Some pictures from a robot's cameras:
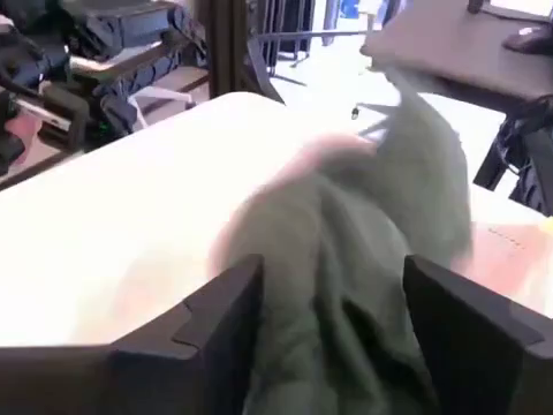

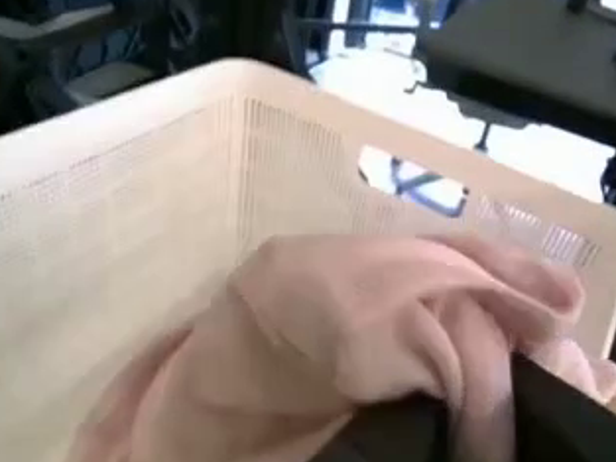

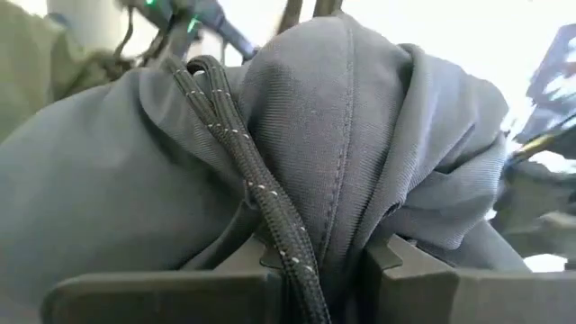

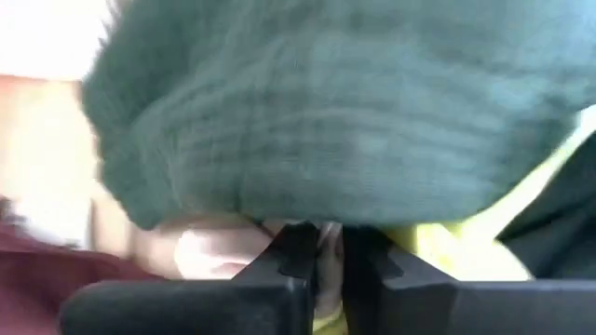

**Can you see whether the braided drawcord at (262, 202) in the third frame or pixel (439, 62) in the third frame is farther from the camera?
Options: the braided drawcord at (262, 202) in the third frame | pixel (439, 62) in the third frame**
pixel (439, 62) in the third frame

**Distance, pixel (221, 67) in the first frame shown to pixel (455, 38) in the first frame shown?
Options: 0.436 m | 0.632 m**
0.632 m

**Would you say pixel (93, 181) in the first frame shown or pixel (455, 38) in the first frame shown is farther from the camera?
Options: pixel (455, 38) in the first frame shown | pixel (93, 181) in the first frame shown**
pixel (455, 38) in the first frame shown

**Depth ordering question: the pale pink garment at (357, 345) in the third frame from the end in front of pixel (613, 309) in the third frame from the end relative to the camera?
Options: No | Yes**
Yes

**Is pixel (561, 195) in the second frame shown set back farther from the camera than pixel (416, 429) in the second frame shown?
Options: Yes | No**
Yes

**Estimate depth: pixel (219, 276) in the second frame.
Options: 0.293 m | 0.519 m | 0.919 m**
0.519 m

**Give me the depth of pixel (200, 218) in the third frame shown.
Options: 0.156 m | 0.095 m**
0.095 m

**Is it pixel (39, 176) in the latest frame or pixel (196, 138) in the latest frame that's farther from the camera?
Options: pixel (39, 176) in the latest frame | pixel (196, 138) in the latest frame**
pixel (39, 176) in the latest frame

